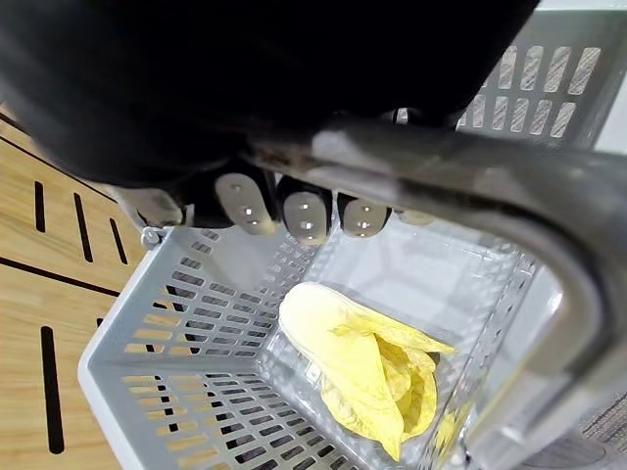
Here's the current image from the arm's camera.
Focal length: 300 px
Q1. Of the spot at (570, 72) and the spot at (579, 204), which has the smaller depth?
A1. the spot at (579, 204)

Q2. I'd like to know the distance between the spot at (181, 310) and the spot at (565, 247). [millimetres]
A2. 283 millimetres

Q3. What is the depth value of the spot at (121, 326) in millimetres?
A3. 228 millimetres

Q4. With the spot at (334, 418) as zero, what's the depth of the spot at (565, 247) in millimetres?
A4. -258 millimetres

